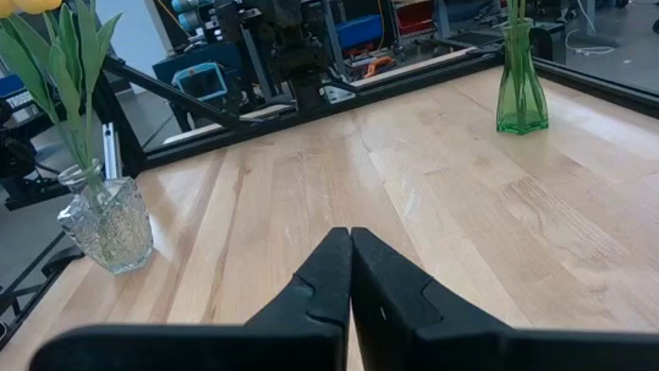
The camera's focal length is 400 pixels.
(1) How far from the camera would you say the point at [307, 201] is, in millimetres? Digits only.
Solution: 480
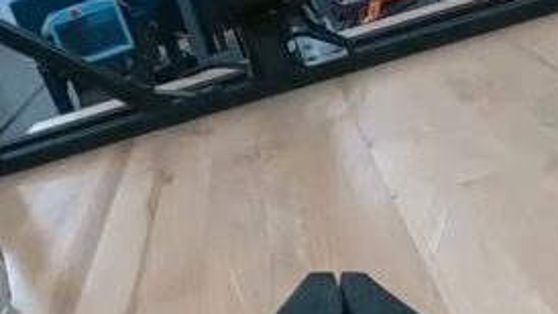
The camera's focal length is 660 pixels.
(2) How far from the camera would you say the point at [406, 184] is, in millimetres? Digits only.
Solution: 479
